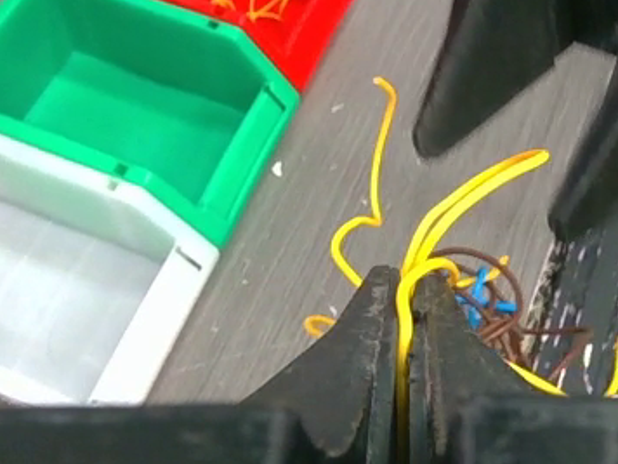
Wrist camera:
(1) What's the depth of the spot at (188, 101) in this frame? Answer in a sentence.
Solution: The camera is separated from the spot at (188, 101) by 53.6 cm.
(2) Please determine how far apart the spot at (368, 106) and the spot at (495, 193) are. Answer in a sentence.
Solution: The straight-line distance between the spot at (368, 106) and the spot at (495, 193) is 11.1 cm.
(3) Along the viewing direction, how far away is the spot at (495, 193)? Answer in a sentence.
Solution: The spot at (495, 193) has a depth from the camera of 50.8 cm.
